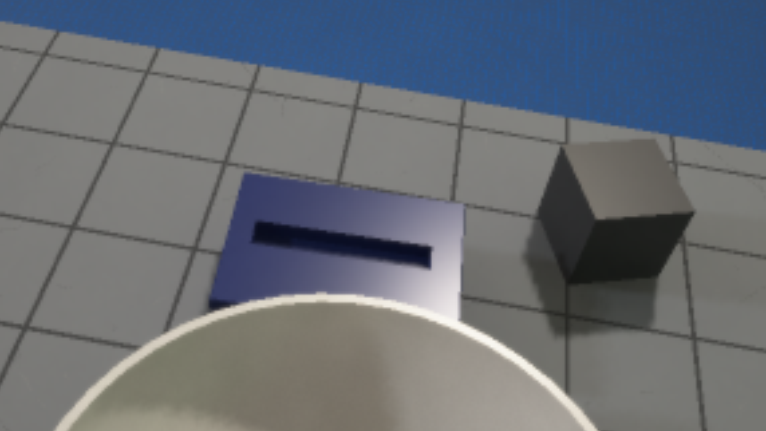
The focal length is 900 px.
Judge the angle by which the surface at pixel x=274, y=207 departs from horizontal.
1 degree
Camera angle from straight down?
43 degrees
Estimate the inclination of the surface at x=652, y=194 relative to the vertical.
90 degrees
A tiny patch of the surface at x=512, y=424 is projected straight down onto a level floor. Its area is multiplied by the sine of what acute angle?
30 degrees
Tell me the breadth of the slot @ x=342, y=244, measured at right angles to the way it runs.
0.010 m
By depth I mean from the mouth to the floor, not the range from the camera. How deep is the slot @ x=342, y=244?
0.006 m
